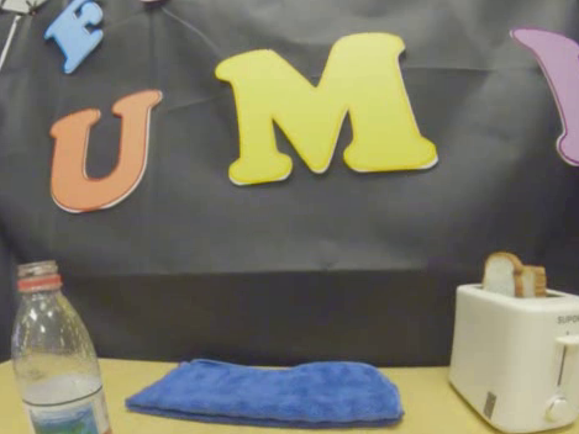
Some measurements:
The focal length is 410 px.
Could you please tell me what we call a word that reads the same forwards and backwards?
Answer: A palindrome
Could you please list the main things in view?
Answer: Bottle, blue towel, toaster, bread, colourful letters
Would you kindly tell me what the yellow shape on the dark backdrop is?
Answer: The letter M
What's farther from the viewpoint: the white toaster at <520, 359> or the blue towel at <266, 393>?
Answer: The blue towel
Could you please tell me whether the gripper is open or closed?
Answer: I can't tell, because the gripper's fingers can't be clearly seen in this photo.
